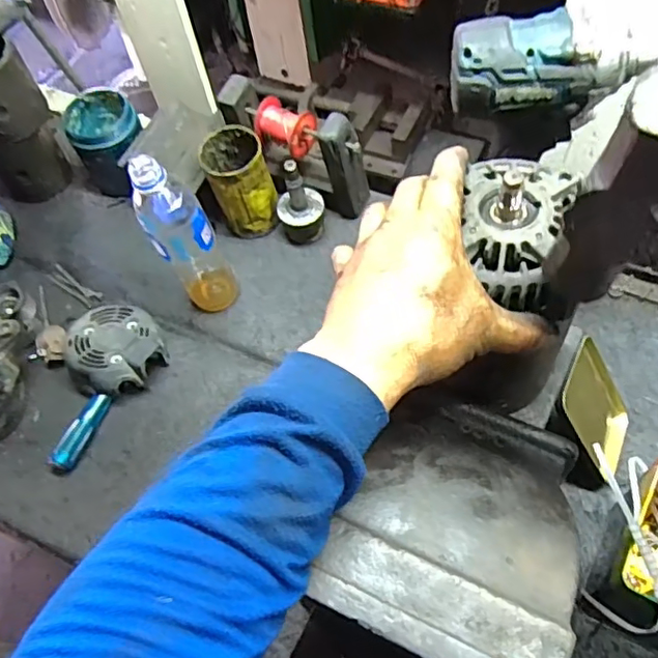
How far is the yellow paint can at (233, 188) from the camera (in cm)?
74.8
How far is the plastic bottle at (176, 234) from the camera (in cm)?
65.4
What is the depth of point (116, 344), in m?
0.68
